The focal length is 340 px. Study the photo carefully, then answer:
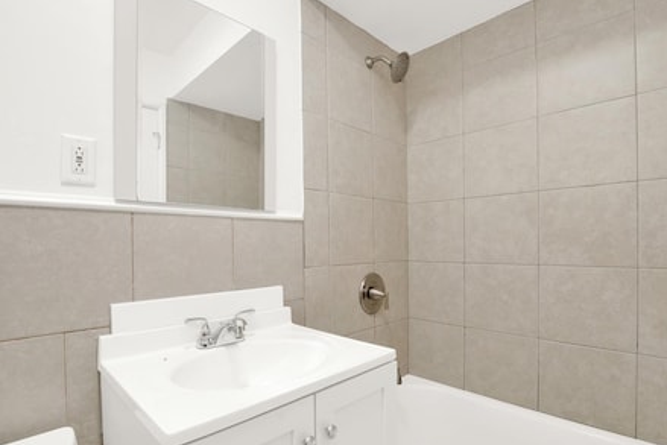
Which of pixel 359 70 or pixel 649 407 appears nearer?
pixel 649 407

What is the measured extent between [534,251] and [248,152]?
4.05ft

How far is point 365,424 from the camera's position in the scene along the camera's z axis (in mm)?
815

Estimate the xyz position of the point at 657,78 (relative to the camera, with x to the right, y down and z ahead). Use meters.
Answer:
(1.08, -0.48, 1.32)

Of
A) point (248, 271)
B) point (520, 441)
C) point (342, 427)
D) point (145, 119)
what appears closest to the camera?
point (342, 427)

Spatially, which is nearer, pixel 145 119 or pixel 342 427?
pixel 342 427

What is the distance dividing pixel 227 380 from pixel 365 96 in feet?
4.47

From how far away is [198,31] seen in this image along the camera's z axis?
109cm

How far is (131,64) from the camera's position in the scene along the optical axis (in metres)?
0.92

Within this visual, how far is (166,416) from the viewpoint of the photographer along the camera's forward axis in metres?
0.53

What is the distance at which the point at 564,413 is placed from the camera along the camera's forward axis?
4.63ft

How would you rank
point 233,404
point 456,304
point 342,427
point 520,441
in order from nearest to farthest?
point 233,404, point 342,427, point 520,441, point 456,304

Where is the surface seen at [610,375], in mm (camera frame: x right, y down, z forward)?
(1016, 580, 1331)

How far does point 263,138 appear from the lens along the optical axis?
1.25 meters

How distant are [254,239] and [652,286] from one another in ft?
4.55

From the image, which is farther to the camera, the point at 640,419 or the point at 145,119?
the point at 640,419

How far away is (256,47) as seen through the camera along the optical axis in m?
1.25

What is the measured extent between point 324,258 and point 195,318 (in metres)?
0.59

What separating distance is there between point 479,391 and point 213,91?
5.62 ft

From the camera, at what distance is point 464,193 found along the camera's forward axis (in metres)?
1.72

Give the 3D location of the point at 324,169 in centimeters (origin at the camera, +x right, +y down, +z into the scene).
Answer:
(-5, -21, 145)

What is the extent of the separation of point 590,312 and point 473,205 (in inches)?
24.2

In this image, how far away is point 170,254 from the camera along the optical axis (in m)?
0.95
